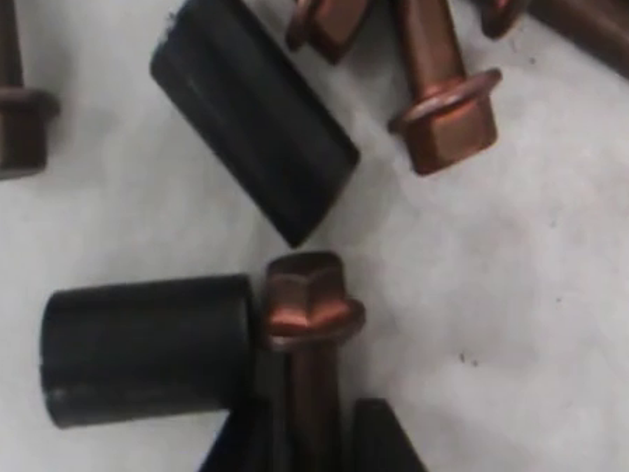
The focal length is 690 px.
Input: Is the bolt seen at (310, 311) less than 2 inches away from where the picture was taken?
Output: nope
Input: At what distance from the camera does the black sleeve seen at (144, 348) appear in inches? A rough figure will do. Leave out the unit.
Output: 4
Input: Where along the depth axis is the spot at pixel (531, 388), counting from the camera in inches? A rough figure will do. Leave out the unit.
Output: 5
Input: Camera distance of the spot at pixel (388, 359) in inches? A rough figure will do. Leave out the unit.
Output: 5
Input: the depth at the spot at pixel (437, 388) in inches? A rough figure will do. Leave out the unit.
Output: 5
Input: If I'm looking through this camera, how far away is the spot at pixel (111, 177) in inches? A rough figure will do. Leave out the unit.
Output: 4
